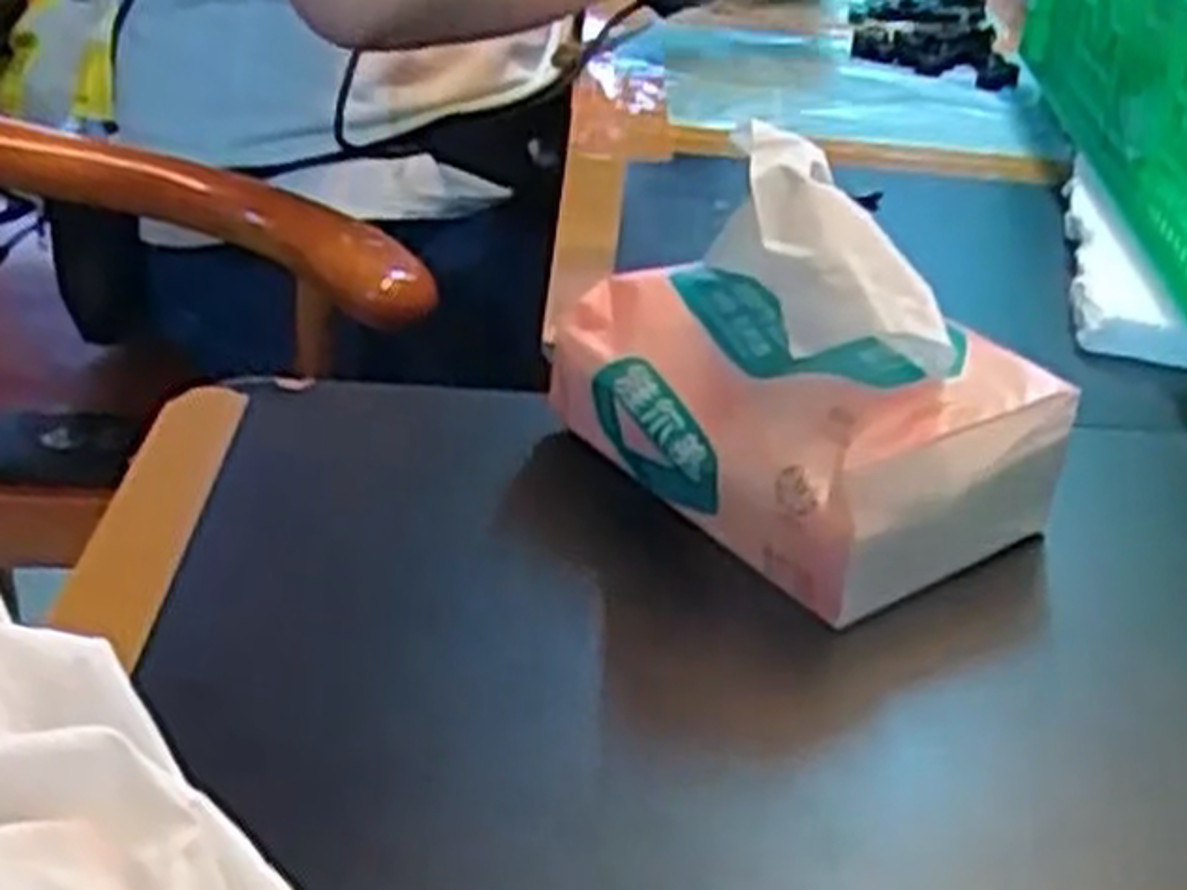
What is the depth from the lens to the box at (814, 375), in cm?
44.5
